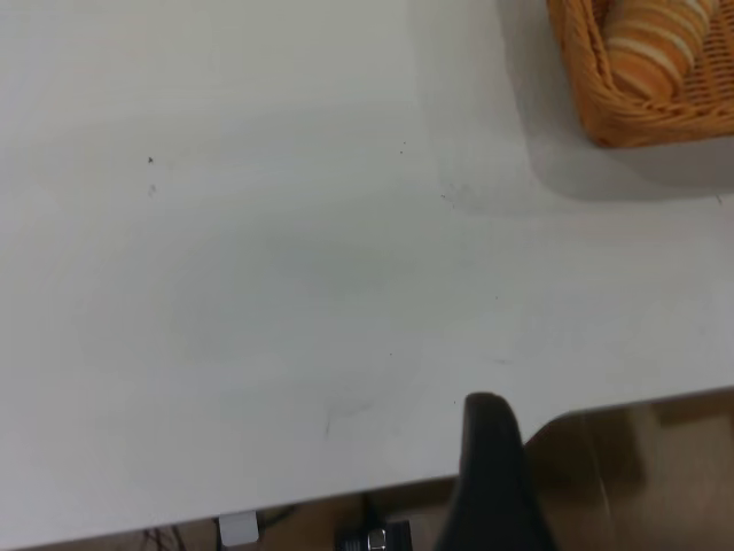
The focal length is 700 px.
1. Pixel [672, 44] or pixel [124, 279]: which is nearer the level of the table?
pixel [124, 279]
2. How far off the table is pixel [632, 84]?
58 mm
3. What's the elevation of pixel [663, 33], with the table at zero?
61 mm
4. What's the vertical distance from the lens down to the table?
419 mm
